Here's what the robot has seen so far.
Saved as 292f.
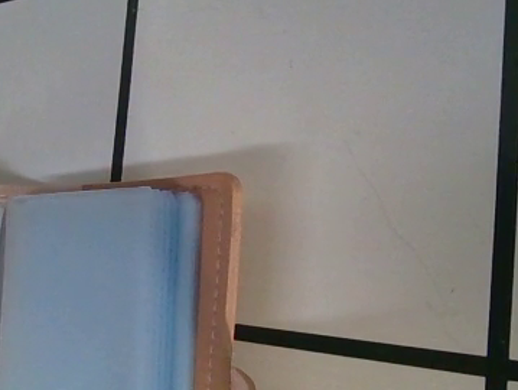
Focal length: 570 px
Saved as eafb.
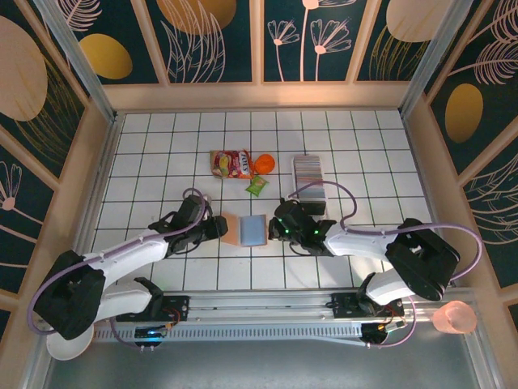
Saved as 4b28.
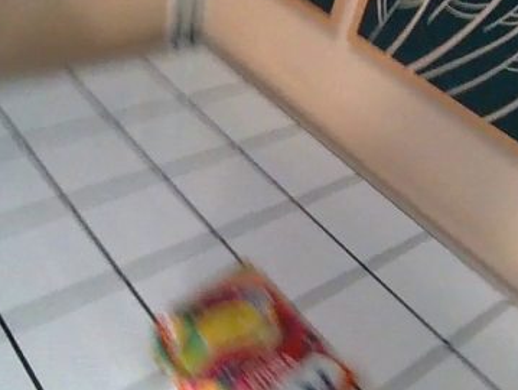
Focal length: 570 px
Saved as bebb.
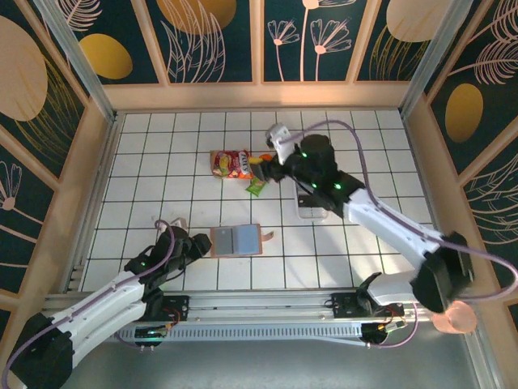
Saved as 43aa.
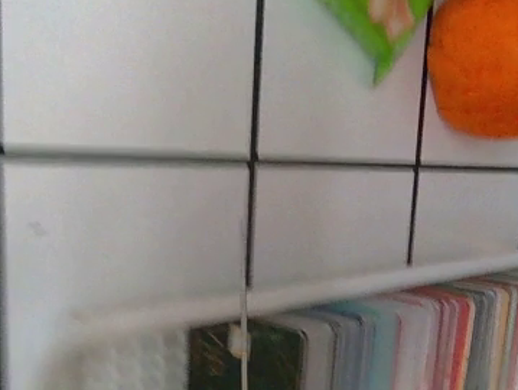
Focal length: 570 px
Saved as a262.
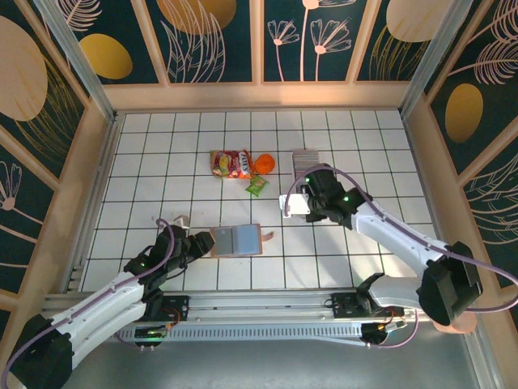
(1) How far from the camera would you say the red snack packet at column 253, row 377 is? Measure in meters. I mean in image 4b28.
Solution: 0.369 meters.
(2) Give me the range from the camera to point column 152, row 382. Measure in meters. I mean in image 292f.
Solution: 0.128 meters.
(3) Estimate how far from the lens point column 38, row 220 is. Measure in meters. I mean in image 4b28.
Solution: 0.492 meters.
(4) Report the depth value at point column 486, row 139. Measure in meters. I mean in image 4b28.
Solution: 0.560 meters.
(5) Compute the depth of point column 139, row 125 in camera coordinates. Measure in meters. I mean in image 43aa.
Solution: 0.207 meters.
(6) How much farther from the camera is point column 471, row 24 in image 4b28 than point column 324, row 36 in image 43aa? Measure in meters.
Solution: 0.294 meters.
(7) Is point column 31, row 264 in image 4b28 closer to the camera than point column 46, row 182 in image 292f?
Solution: No.
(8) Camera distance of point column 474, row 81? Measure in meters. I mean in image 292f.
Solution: 0.121 meters.
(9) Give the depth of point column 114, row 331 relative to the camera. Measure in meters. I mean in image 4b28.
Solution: 0.423 meters.
